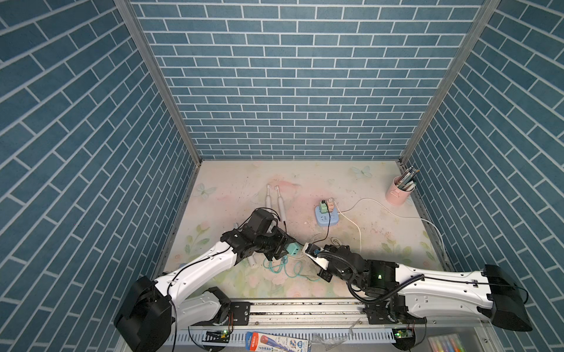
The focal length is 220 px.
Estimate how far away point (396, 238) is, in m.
0.95
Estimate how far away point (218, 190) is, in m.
1.10
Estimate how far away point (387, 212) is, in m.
1.02
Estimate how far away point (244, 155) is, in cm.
126.0
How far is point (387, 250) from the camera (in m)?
0.91
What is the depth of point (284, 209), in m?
1.01
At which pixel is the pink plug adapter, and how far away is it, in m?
(330, 201), 0.961 m
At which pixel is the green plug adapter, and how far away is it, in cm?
(323, 209), 94.9 cm
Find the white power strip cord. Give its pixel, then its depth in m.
(389, 209), 1.036 m
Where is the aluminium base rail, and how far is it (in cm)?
(324, 322), 74.2 cm
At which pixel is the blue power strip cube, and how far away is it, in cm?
(322, 219), 96.6 cm
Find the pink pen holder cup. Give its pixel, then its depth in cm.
(400, 188), 100.1 cm
